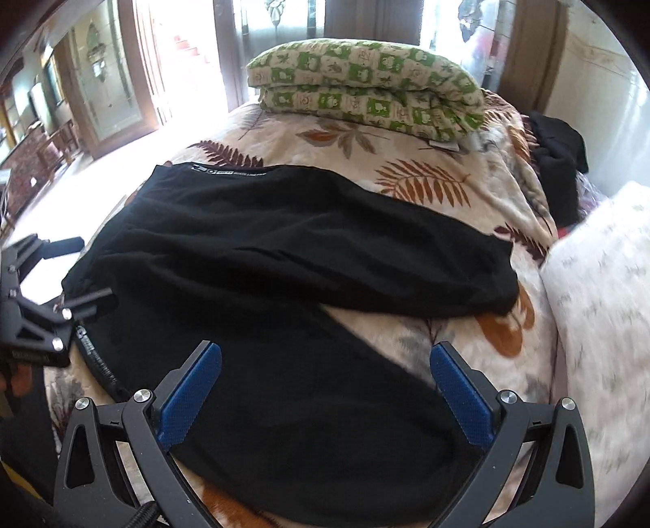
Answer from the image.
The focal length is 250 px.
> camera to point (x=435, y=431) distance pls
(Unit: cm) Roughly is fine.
It's 17 cm away.
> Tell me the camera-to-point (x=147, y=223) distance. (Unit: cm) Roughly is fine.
Approximately 26 cm.
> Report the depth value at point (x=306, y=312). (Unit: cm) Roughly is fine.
It's 22 cm away.
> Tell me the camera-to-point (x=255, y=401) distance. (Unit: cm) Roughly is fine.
Roughly 18 cm from the viewpoint.
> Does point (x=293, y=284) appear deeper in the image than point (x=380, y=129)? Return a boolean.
false
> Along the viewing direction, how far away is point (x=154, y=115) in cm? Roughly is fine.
I'd estimate 137 cm.
